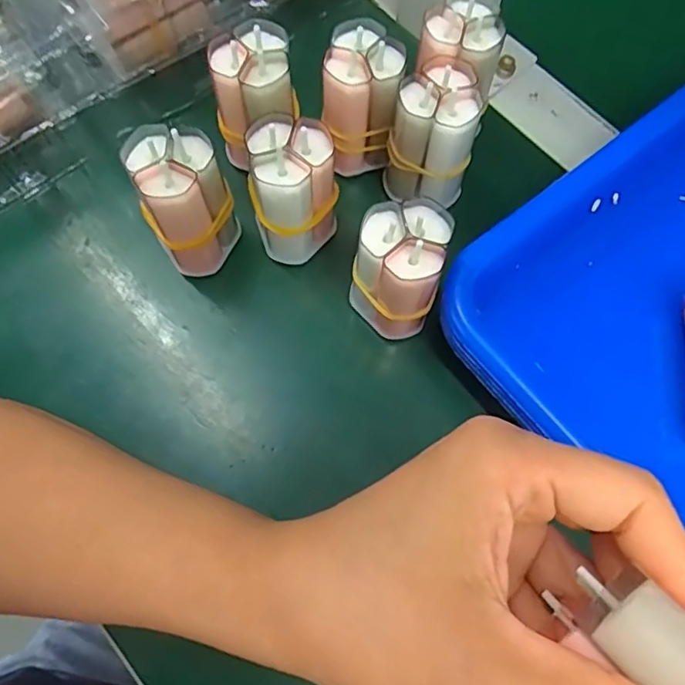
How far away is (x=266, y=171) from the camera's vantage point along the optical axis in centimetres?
22.5

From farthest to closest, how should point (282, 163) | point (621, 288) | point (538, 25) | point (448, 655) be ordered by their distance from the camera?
point (538, 25) > point (621, 288) > point (282, 163) > point (448, 655)

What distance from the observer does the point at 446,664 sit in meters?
0.128

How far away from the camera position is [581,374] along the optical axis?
0.252m

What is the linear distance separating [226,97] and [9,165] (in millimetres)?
116

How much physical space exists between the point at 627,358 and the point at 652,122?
10.7 centimetres

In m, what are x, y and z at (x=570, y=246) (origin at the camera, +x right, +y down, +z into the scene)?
(0.101, -0.043, 0.258)

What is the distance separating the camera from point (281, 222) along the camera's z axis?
0.787 feet

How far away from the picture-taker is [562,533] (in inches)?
6.82

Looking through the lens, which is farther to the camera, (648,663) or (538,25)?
(538,25)

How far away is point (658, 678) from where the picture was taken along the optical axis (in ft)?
0.428

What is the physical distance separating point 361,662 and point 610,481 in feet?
0.247

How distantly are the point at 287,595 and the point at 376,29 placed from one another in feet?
0.708

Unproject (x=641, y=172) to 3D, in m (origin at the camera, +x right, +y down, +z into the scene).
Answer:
(0.138, -0.078, 0.268)

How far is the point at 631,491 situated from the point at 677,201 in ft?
0.602

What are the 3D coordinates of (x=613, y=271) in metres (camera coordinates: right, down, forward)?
(0.123, -0.032, 0.264)

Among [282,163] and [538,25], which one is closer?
[282,163]

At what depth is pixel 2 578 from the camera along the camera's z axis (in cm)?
17.6

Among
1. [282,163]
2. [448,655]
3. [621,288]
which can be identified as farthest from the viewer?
[621,288]

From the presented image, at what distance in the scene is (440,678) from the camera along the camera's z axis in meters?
0.128

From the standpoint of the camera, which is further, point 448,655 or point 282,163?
point 282,163

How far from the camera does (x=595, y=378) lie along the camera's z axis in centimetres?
25.4

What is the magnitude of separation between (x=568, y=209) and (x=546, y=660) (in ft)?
0.610
